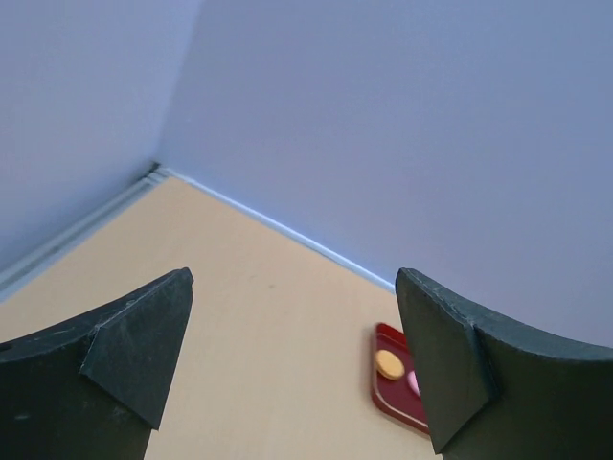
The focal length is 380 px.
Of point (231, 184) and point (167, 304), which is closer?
point (167, 304)

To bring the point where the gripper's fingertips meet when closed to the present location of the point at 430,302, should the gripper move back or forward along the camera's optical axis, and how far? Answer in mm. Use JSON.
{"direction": "back", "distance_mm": 38}

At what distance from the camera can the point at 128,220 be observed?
54.0cm

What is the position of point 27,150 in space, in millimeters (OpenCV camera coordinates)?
(-293, -88, 385)

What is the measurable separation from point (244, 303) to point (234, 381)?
125 millimetres

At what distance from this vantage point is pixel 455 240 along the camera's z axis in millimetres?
720

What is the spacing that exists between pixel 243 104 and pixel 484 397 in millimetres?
658

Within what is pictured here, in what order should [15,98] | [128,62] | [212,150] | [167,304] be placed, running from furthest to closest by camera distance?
[212,150]
[128,62]
[15,98]
[167,304]

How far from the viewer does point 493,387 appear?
0.245 ft

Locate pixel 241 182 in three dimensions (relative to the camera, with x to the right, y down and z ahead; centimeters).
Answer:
(-13.2, -10.4, 73.7)

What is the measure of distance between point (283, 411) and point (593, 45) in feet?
2.12

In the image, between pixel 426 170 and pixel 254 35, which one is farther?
pixel 426 170

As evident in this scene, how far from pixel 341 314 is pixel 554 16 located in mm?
528

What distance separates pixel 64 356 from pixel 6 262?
45.1 cm

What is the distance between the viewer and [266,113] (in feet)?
2.17

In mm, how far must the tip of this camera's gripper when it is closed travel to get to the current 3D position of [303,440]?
325

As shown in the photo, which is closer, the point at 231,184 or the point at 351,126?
the point at 351,126

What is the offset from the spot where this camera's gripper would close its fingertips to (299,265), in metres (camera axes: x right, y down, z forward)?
(-0.011, 0.037, 0.504)

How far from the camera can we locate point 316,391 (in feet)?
1.51

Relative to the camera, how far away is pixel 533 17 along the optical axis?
1.720 feet

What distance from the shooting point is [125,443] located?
0.10 m

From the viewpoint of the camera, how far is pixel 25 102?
1.152 feet

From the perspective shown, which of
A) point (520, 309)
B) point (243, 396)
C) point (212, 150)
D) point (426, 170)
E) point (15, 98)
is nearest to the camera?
point (15, 98)

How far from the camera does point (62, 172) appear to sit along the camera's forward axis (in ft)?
1.51

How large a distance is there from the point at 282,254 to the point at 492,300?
1.494 ft

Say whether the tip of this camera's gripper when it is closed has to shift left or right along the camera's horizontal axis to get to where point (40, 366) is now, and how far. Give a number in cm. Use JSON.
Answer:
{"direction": "left", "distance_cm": 4.2}

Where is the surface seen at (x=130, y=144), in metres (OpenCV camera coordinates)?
(-0.287, -0.147, 0.599)
